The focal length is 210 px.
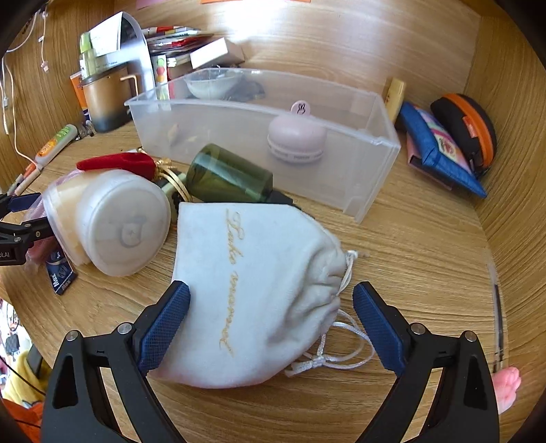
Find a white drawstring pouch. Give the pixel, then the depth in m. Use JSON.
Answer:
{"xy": [253, 284], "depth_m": 0.094}

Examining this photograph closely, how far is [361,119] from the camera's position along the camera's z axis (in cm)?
24.5

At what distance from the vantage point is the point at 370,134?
0.766 ft

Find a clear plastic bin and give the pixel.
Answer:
[363,160]

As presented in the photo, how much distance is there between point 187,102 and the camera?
0.143 meters

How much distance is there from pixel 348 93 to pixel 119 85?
0.353 metres

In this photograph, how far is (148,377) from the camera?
82mm

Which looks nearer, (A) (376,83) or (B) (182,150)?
(B) (182,150)

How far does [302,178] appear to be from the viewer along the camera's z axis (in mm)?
169

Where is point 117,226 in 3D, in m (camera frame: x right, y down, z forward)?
(-0.088, 0.002, 0.097)

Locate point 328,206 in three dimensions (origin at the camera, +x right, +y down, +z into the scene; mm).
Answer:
(48, -14, 182)

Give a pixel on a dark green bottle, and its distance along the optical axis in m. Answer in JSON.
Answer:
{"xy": [229, 179], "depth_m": 0.136}

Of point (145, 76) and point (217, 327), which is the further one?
point (145, 76)

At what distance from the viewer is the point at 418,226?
178 millimetres

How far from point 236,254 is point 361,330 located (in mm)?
91

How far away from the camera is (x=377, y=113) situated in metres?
0.192

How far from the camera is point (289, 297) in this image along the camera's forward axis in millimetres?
90

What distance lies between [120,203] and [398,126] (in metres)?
0.429

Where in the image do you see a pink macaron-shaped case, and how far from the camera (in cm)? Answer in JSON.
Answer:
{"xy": [296, 142], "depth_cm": 14.4}

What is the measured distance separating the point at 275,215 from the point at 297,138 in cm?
6.6

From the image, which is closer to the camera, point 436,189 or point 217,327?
point 217,327
